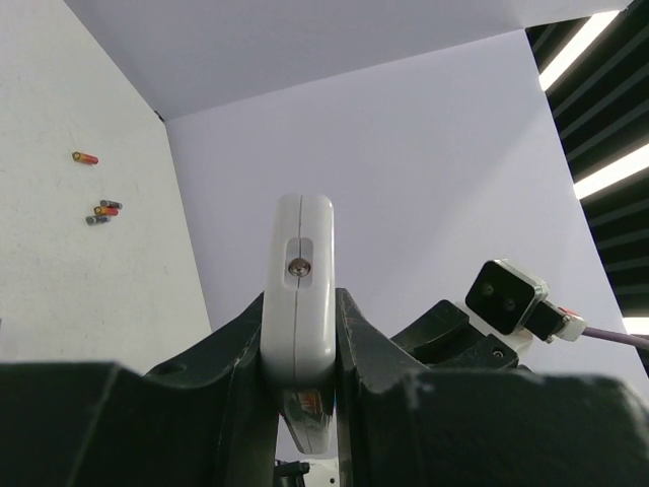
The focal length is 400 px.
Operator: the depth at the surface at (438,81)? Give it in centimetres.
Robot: 97.0 centimeters.
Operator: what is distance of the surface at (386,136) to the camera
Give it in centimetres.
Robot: 94.7 centimeters.
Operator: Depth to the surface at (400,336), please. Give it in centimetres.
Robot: 24.2 centimeters.
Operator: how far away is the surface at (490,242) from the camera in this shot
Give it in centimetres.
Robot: 89.9 centimeters.
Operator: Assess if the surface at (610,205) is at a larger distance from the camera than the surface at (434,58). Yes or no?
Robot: Yes.
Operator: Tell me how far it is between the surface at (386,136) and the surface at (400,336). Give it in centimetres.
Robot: 78.1 centimeters.
